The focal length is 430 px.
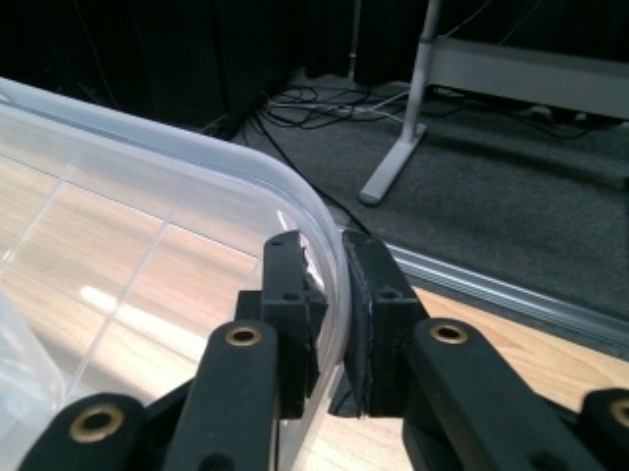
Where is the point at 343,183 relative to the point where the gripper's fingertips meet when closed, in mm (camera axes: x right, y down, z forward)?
(92, -181, 1334)

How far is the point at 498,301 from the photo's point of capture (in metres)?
1.135

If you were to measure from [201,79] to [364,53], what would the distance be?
0.806 metres

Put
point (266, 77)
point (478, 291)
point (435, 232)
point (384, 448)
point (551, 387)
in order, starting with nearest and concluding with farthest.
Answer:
1. point (384, 448)
2. point (551, 387)
3. point (478, 291)
4. point (435, 232)
5. point (266, 77)

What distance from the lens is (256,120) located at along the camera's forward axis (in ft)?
5.674

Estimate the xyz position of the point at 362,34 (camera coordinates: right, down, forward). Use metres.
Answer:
(0.199, -0.848, 1.810)

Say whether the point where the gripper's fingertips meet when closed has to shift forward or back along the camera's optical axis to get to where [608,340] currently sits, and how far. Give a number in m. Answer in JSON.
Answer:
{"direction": "forward", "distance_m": 0.947}

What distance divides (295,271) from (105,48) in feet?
4.723

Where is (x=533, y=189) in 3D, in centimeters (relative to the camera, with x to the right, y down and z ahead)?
(71.6, -15.2, 144.8)

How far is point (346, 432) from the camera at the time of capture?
23.1cm

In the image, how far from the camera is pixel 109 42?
48.60 inches

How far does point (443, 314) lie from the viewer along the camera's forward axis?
0.286m

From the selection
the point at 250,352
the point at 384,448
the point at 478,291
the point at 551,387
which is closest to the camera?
the point at 250,352

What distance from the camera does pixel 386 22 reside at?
5.750ft

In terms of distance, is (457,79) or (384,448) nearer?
(384,448)

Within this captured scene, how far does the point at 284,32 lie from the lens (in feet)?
5.729

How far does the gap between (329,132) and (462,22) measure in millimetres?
582

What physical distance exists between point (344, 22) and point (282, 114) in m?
0.487

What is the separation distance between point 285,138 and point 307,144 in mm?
93

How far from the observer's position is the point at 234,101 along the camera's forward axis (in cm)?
151.1

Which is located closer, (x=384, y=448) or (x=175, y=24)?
(x=384, y=448)

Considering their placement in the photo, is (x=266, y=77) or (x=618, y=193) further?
(x=266, y=77)

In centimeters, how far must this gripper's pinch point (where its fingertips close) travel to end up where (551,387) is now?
21.3

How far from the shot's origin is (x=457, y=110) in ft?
5.884

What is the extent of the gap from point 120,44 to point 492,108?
4.699 feet

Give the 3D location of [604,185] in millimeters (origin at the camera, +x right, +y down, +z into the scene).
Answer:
(948, -165, 1461)

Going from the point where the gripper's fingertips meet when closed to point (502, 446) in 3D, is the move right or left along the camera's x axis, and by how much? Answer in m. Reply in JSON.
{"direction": "right", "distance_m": 0.020}
